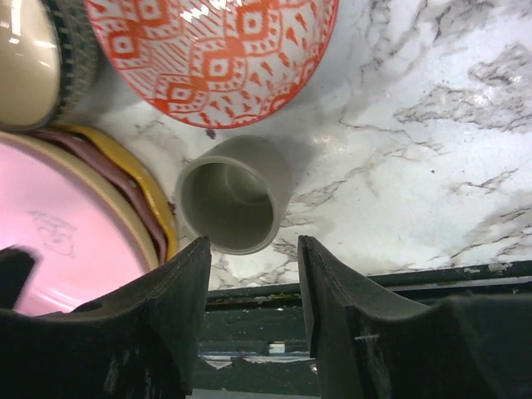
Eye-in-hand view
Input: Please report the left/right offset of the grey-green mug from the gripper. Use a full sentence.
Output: I need to move sideways to line up with the grey-green mug, and the move is 0.019 metres to the left.
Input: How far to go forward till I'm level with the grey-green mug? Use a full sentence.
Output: To be level with the grey-green mug, the gripper must still advance 0.076 metres.
